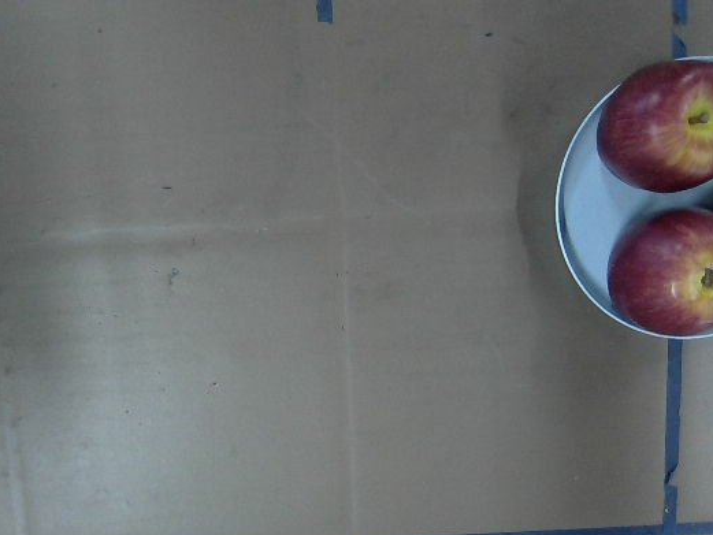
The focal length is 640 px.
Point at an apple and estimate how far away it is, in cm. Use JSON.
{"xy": [658, 119], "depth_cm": 36.3}
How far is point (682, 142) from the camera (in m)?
0.362
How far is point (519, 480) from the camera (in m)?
0.467
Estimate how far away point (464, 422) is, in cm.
46.1
